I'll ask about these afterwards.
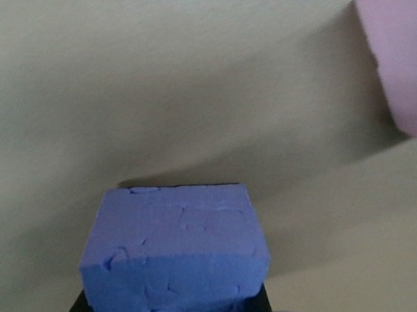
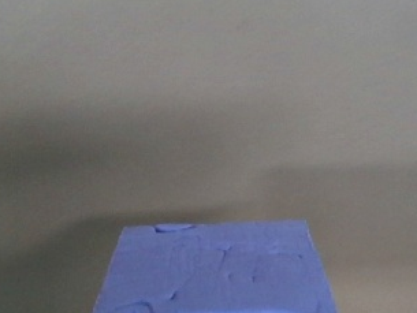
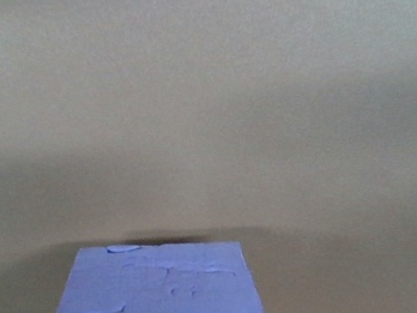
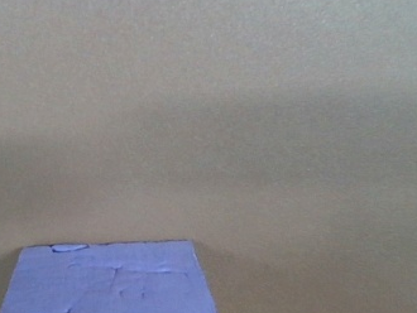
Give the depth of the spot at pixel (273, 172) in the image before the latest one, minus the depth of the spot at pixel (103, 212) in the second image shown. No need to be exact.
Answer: -6 centimetres
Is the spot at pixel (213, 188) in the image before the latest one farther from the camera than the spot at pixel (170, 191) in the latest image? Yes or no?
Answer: yes
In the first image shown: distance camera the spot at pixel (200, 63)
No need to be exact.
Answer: 17 centimetres
